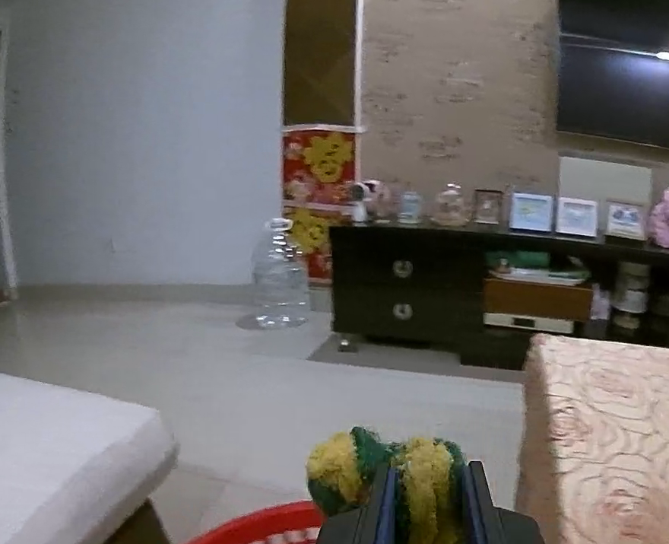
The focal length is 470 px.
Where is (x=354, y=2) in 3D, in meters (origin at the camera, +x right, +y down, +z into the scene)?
(0.027, -1.135, 1.745)

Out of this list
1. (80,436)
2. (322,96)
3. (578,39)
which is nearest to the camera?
(80,436)

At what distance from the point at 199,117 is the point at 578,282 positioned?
1.80 m

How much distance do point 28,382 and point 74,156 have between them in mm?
2460

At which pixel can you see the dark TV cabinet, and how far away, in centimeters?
[437, 292], 146.3 centimeters

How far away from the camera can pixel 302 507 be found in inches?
10.61

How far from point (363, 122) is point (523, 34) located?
0.73 metres

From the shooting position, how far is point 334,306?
62.41 inches

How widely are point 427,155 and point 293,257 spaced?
2.190 ft

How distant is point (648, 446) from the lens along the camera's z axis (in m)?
0.37

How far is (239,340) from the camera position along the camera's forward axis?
1795 millimetres

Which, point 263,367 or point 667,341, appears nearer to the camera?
point 667,341

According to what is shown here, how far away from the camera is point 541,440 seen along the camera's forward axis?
0.45m

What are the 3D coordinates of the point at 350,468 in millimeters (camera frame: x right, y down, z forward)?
(3, 50, 114)

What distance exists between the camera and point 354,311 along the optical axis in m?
1.56

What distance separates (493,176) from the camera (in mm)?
1731

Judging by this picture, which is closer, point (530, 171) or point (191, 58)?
point (530, 171)

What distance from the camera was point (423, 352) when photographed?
1.59 metres
